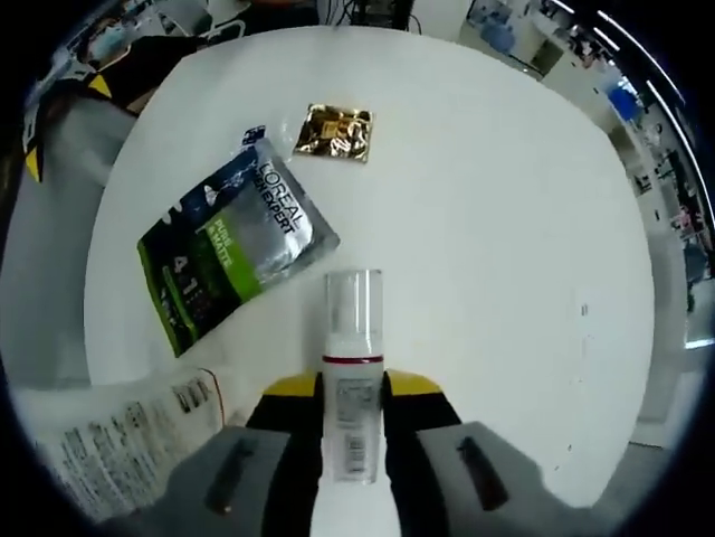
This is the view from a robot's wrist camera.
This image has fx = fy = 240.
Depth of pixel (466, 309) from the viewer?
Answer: 163 mm
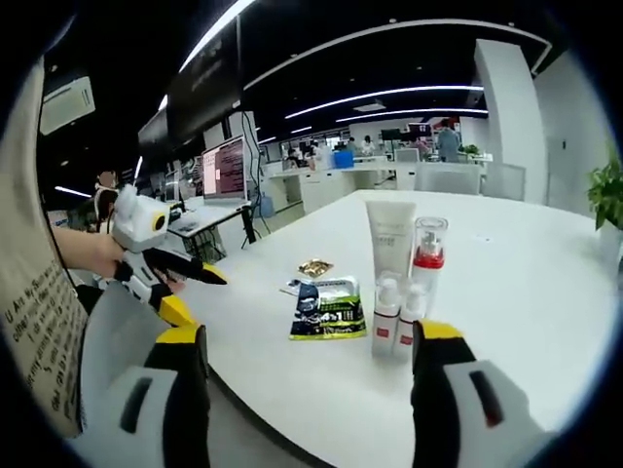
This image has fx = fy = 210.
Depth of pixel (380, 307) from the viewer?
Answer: 199 mm
